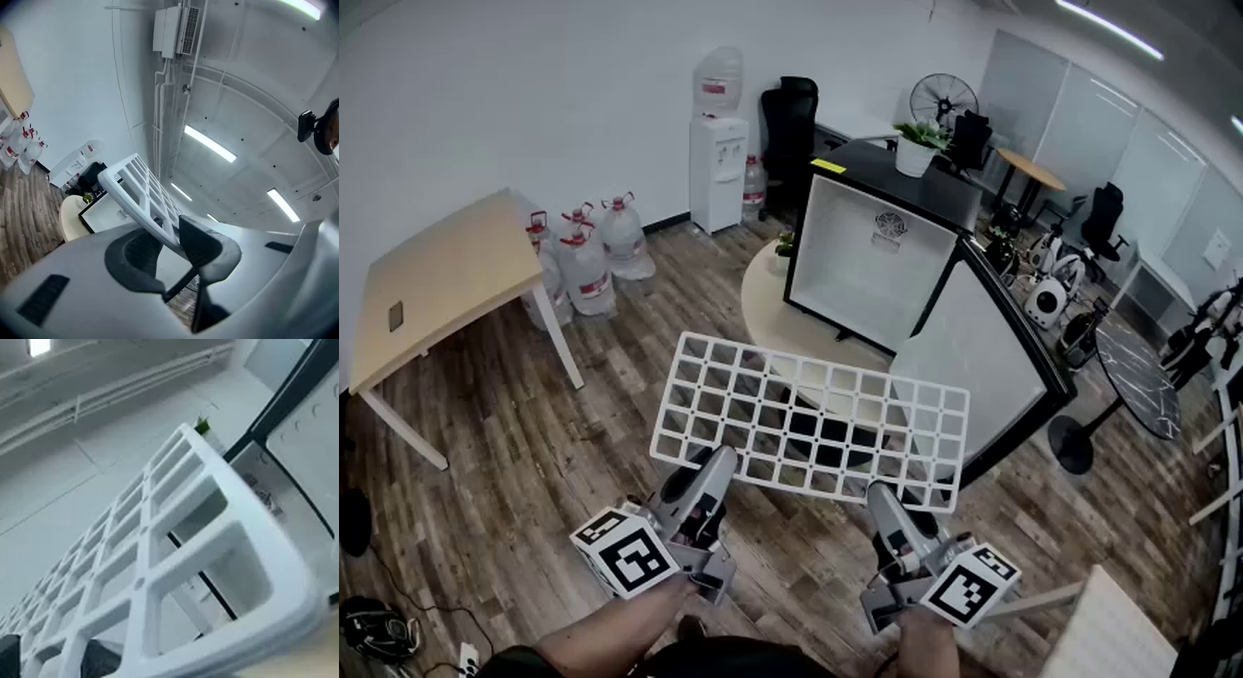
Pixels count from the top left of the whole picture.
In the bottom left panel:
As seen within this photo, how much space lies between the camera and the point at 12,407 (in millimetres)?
2196

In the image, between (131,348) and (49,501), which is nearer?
(49,501)

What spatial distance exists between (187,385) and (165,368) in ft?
3.375

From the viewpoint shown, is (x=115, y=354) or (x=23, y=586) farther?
(x=115, y=354)

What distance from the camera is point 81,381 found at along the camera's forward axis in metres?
2.789

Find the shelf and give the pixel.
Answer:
(187, 549)

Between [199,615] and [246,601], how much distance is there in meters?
1.695

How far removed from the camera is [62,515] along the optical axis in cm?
243.4

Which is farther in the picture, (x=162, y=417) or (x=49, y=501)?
(x=162, y=417)

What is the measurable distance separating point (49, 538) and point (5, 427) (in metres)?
1.276

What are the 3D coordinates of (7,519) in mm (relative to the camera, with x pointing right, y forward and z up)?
(-1639, 2133, -100)

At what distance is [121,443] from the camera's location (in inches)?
125.34

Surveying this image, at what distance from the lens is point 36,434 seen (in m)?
2.279

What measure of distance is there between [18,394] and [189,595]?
9.096 ft

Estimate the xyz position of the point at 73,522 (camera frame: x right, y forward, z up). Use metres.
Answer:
(-0.994, 2.460, -0.144)

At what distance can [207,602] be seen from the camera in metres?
2.386

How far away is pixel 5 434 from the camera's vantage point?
6.334 ft

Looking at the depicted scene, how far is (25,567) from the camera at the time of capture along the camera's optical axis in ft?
6.656
